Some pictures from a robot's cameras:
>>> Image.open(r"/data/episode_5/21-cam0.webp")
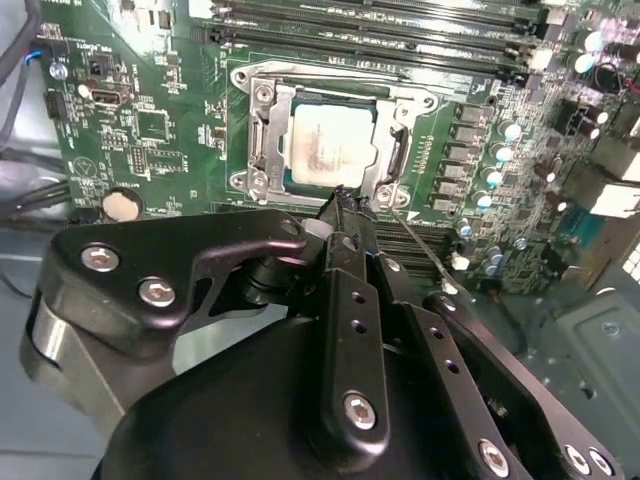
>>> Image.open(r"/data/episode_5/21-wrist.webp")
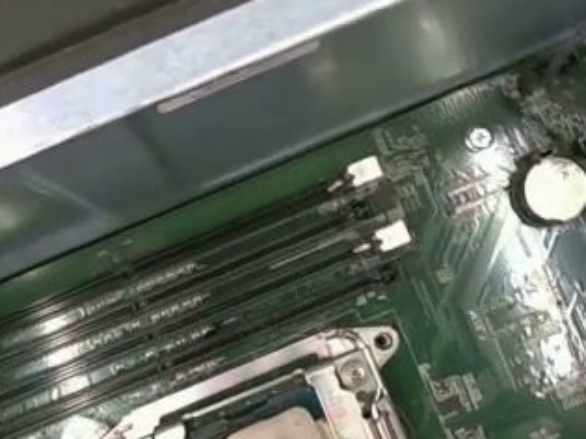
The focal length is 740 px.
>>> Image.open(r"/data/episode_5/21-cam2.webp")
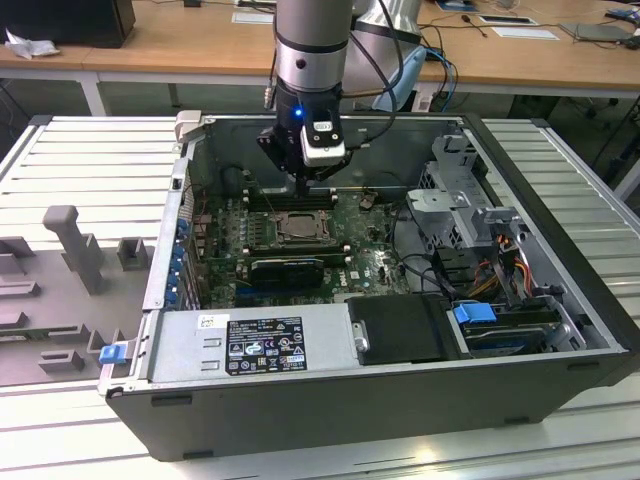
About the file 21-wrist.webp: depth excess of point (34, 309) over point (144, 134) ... 0.088 meters
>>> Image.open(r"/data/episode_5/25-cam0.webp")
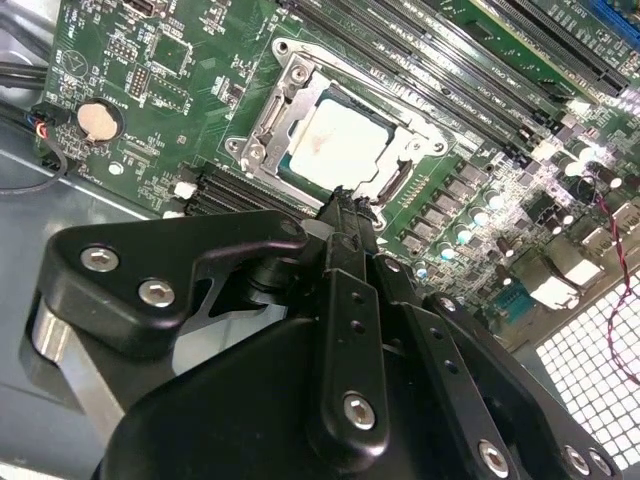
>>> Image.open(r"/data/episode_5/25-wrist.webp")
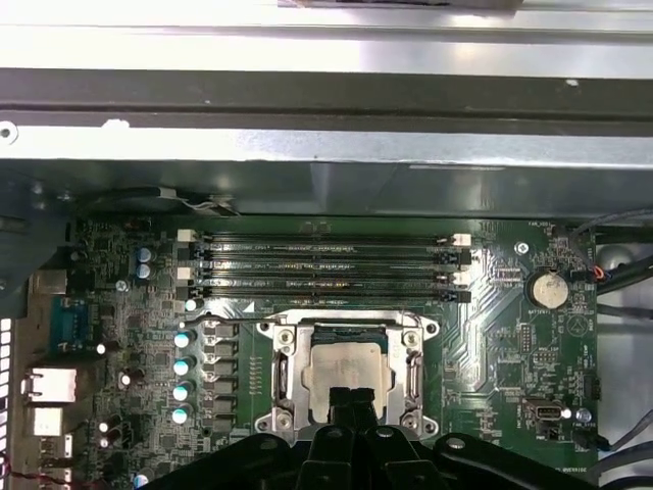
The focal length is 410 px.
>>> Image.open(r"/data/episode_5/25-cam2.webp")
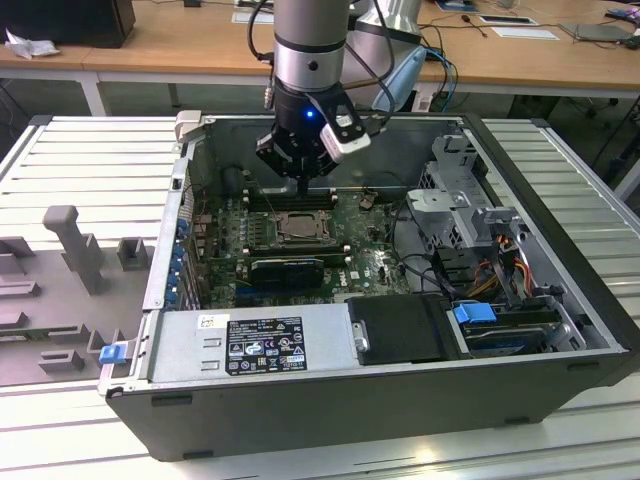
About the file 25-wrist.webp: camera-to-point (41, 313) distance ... 0.209 meters
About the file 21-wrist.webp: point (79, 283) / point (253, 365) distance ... 0.060 meters
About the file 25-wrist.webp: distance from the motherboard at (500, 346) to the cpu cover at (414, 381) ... 0.054 meters
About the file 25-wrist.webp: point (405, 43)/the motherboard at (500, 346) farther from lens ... point (405, 43)
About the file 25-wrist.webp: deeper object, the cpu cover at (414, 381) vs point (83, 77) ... the cpu cover at (414, 381)
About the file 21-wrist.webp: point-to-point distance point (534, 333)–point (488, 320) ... 0.015 meters
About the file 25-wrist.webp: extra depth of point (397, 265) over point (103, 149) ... 0.146 meters
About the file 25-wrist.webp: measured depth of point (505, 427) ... 0.227 meters
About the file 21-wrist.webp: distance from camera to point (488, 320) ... 0.233 meters
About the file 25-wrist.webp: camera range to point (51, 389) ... 0.198 meters
